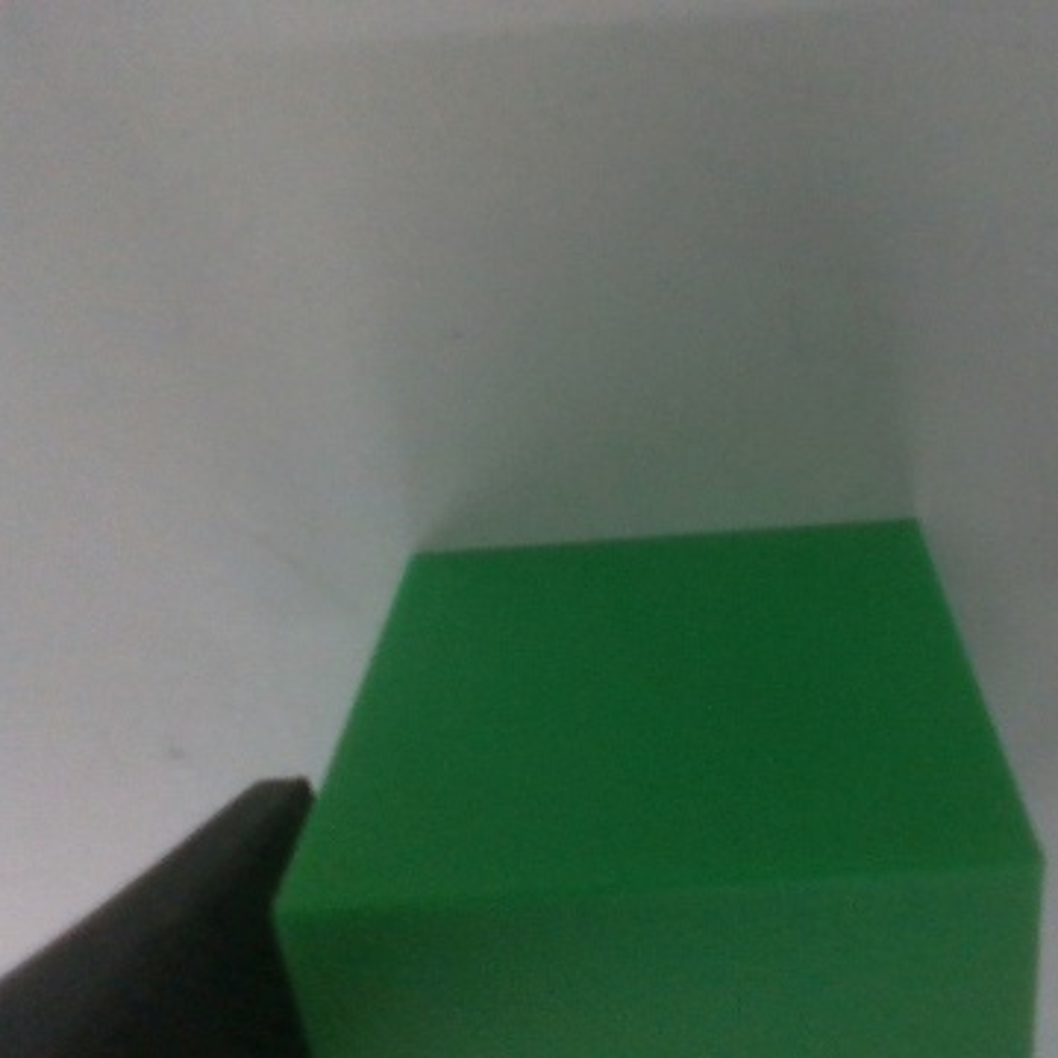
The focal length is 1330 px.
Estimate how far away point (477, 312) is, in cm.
11.8
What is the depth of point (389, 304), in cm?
11.8
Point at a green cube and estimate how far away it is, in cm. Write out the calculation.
Position in the image: (665, 850)
Edge pixels: (324, 790), (1012, 790)
Apparent span = 1012 - 324 = 688 px
Actual span ≈ 4.9 cm
Depth = focal length * actual span / apparent span = 1330 * 4.9 / 688 = 9.5 cm
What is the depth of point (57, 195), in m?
0.113
